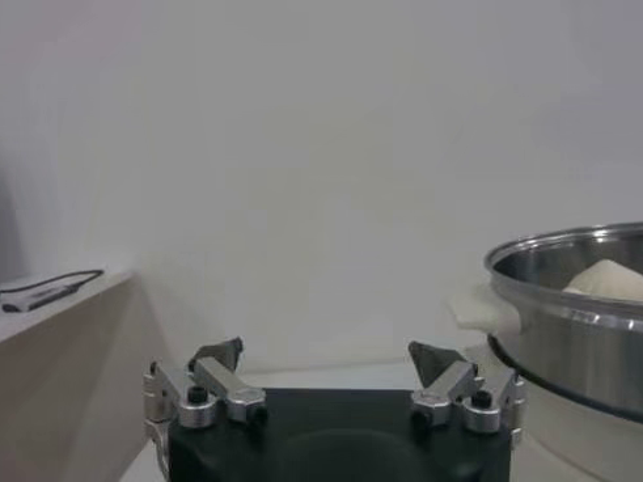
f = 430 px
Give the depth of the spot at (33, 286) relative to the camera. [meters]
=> 0.618 meters.
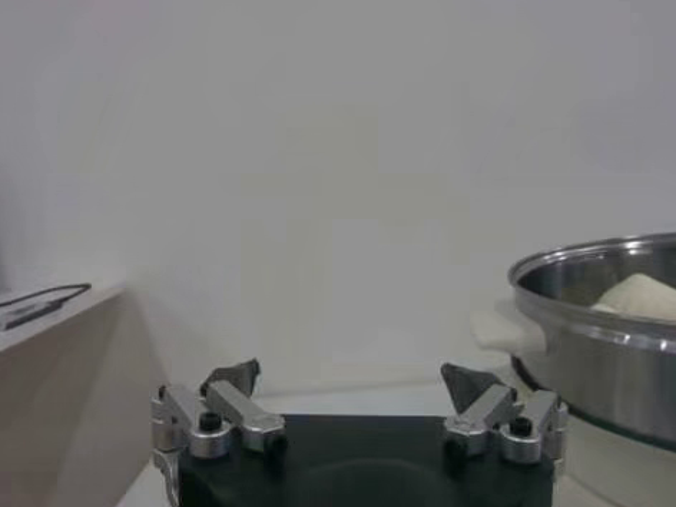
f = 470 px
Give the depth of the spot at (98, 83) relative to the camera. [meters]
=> 0.676 meters.
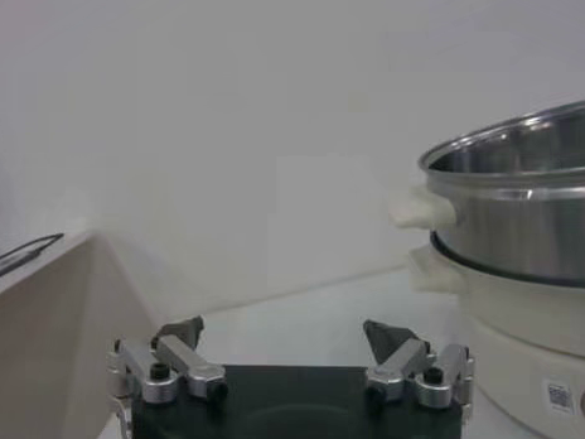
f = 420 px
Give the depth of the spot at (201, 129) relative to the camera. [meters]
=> 0.663 meters.
